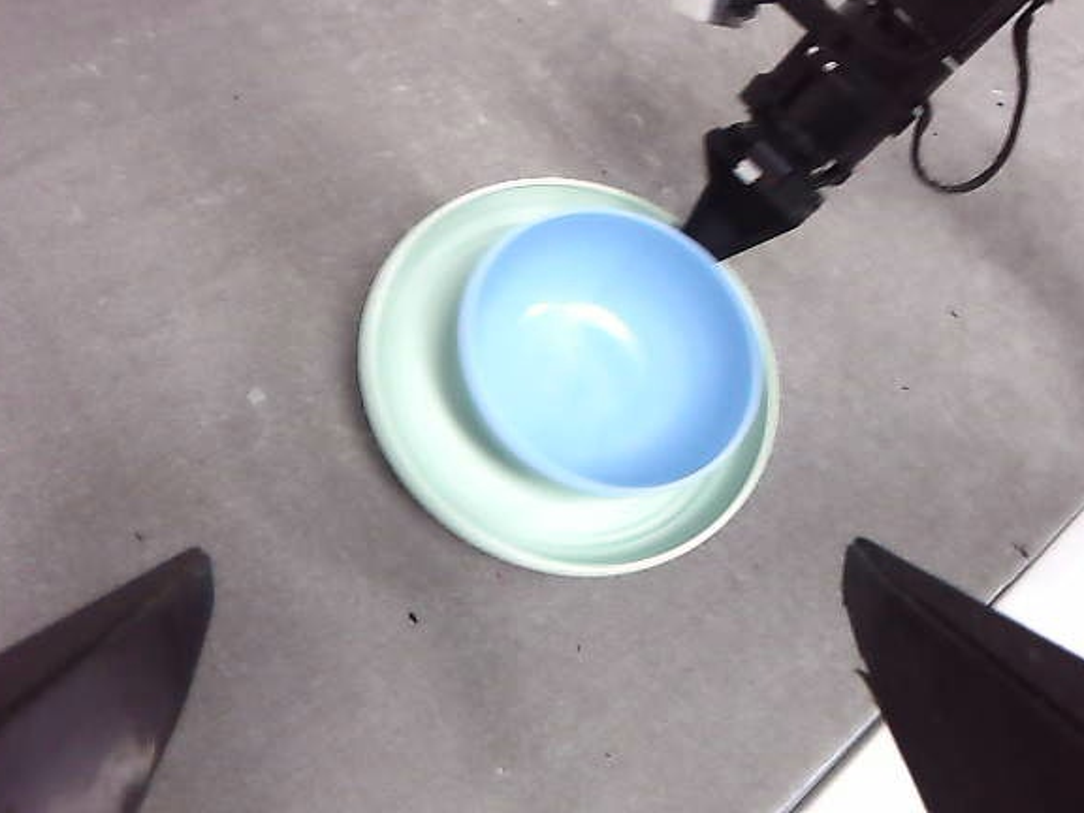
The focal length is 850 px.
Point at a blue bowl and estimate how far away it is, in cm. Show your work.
Location: (612, 362)
Edge pixels: (572, 212), (644, 487)
Span in the image = √((644 − 572)² + (487 − 212)²) = 284 px
Real span ≈ 14.3 cm
Distance = focal length × real span ÷ span in the image = 850 × 14.3 ÷ 284 = 42.8 cm
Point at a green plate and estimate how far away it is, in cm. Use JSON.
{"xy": [541, 526], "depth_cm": 38.7}
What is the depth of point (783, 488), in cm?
44.7
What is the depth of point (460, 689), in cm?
35.9
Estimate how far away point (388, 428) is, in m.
0.387
